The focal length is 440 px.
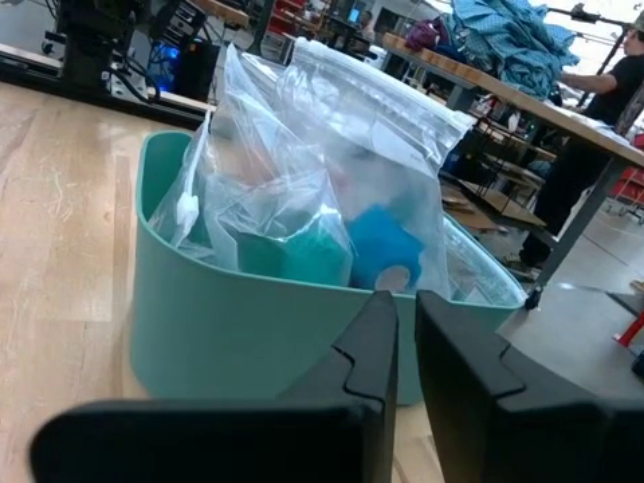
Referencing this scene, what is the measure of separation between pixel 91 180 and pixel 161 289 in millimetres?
319

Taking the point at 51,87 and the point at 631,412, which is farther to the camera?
the point at 51,87

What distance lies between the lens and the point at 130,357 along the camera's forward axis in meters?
0.300

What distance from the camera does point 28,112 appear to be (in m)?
0.562

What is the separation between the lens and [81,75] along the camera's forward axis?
0.650 metres

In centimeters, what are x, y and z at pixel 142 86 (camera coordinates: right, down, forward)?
(-29.3, -25.6, 74.1)

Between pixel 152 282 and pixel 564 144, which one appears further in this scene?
pixel 564 144

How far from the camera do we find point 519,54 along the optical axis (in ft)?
5.423

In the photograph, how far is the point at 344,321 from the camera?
244mm

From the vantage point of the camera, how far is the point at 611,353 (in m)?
2.321

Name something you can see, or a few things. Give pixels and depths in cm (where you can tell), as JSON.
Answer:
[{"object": "person", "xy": [608, 102]}, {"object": "clear plastic bag", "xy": [324, 145]}, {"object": "bandage", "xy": [381, 248], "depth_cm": 31.0}]

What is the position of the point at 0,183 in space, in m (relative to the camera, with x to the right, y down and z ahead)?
(-0.291, -0.053, 0.420)

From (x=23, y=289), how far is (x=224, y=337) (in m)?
0.182

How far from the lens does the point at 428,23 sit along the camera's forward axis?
179.4 cm

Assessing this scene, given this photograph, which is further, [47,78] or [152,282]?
[47,78]

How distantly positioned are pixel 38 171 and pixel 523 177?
100.91 inches

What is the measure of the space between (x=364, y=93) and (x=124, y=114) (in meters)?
0.530

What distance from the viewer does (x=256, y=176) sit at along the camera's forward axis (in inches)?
10.43
